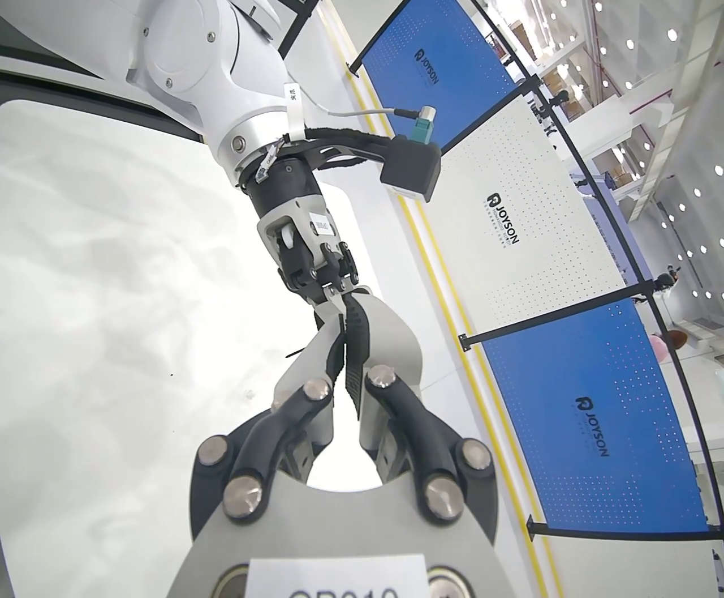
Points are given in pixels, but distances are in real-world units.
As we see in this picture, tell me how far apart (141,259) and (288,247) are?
22.9cm

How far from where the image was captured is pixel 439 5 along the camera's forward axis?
162.3 centimetres

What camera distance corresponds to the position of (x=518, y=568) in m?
1.650

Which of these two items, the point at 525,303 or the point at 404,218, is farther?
the point at 404,218

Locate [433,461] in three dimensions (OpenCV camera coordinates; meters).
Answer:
(0.019, 0.037, 0.063)

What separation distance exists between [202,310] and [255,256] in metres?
0.116

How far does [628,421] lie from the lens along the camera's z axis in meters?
1.497

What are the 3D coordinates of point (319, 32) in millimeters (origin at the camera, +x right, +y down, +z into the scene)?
(-251, -2117, 2022)

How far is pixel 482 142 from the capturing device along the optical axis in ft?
5.354

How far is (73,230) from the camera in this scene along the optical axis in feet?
0.914

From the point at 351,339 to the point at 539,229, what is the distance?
183.8 centimetres

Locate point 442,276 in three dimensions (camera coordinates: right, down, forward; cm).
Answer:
(61.7, -16.2, 189.4)

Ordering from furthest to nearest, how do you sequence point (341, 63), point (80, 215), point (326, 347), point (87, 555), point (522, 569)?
point (341, 63) > point (522, 569) > point (80, 215) > point (87, 555) > point (326, 347)

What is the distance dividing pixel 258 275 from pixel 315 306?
0.229 m

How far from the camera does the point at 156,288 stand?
1.052 feet

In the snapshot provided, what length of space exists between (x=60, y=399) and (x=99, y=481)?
0.270ft

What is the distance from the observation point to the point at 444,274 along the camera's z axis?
74.52 inches

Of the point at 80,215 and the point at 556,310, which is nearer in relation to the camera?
the point at 80,215

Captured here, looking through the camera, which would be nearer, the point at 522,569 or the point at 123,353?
the point at 123,353

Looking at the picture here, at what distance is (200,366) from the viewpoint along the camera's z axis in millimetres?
328

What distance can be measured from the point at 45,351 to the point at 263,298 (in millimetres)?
234

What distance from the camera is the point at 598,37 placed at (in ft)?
11.862

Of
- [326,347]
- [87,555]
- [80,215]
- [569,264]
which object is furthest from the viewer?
[569,264]
